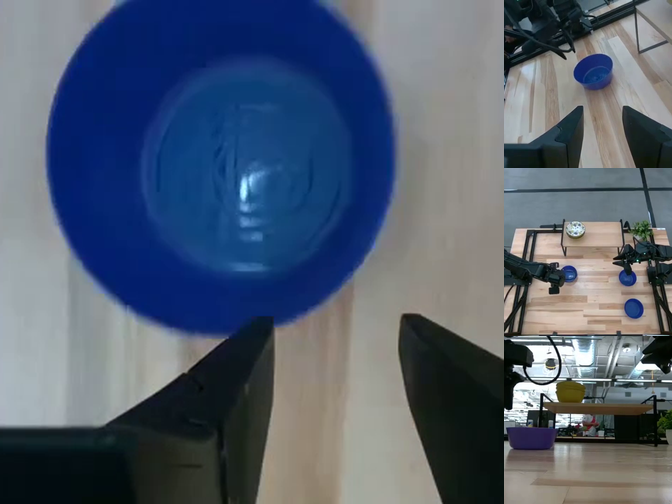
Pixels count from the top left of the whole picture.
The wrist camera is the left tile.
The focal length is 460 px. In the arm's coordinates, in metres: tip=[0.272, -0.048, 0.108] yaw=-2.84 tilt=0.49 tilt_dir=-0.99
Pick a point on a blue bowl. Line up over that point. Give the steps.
Blue bowl: at (221, 162)
Spot straight below the gripper: (354, 328)
Gap right in the image ≈ -0.055 m
Gap up in the image ≈ 0.070 m
Image right, in the arm's axes = (cos(yaw), sin(yaw)) = (cos(-2.84), sin(-2.84)) = (-0.955, -0.297)
Image up, in the arm's axes = (-sin(yaw), cos(yaw)) = (0.297, -0.955)
Move = gap right * image right + gap up * image up = -0.055 * (-0.955, -0.297) + 0.070 * (0.297, -0.955) = (0.073, -0.051) m
Target = tip + move = (0.272, -0.048) + (0.073, -0.051) = (0.345, -0.099) m
Length of the move = sqrt(0.073^2 + (-0.051)^2) = 0.089 m
Lined up already (within 0.02 m)? 0.089 >= 0.02, so no
